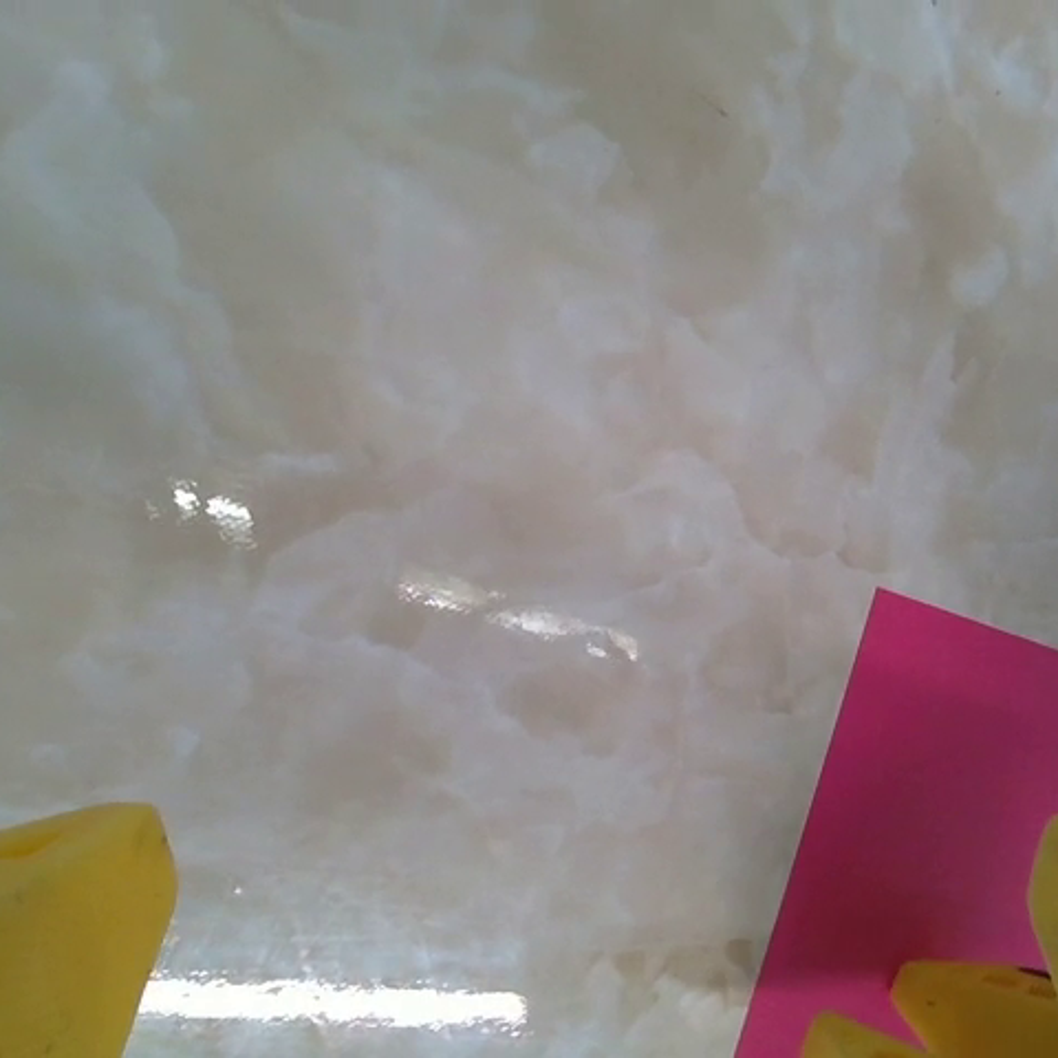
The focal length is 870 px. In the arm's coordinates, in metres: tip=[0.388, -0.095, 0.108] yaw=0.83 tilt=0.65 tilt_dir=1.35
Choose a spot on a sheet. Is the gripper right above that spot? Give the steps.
Sheet: at (964, 816)
Where the gripper would land: (344, 650)
Offset right in the image: about 0.191 m
Offset up in the image: about -0.081 m
Image right, in the arm's axes = (cos(yaw), sin(yaw)) = (cos(0.83), sin(0.83)) = (0.675, 0.738)
Image up, in the arm's axes = (-sin(yaw), cos(yaw)) = (-0.738, 0.675)
Move = offset right * image right + offset up * image up = 0.191 * (0.675, 0.738) + (-0.081) * (-0.738, 0.675) = (0.189, 0.086) m
Target = tip + move = (0.388, -0.095) + (0.189, 0.086) = (0.577, -0.009) m
Distance to move = sqrt(0.189^2 + 0.086^2) = 0.208 m
Lined up (within 0.02 m)? 0.208 >= 0.02, so no
